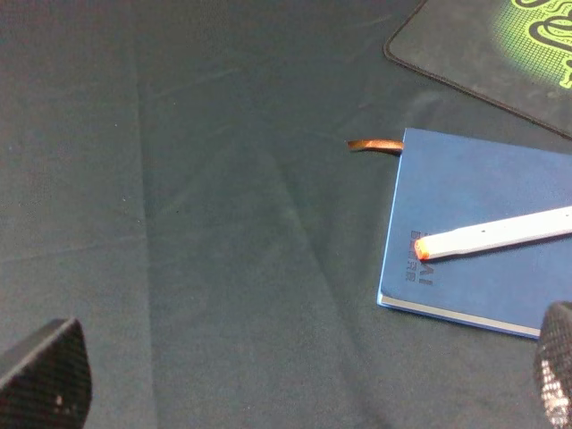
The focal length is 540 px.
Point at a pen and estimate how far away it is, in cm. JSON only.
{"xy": [495, 234], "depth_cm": 37.1}
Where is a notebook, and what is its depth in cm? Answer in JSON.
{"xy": [483, 277], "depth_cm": 36.7}
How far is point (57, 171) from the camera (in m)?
0.43
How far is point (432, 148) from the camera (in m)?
0.42
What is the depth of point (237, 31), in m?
0.52
